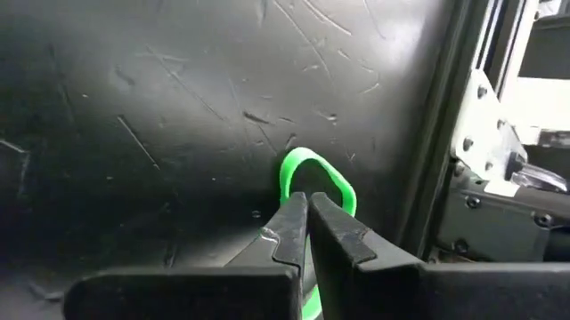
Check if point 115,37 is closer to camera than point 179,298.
no
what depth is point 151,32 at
approximately 2.7 inches
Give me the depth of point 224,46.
approximately 3.2 inches
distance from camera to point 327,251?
approximately 3.2 inches
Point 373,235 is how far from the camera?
approximately 2.9 inches
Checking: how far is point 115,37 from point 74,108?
approximately 0.7 inches
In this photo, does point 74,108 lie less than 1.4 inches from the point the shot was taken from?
no
